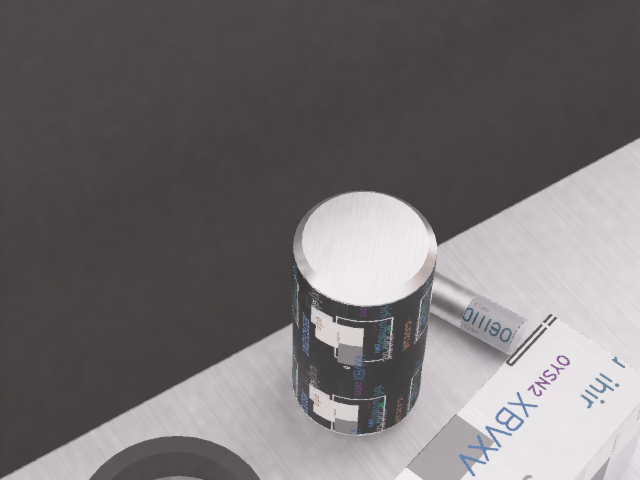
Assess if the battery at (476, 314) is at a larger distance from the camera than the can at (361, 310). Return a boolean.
true
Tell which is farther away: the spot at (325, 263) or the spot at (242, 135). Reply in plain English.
The spot at (242, 135) lies farther out.
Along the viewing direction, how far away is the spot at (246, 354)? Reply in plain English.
Looks like 83.6 cm.
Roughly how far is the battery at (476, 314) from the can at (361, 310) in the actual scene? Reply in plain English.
About 13.1 cm apart.
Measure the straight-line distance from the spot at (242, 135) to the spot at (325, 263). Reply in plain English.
Approximately 22.2 cm.
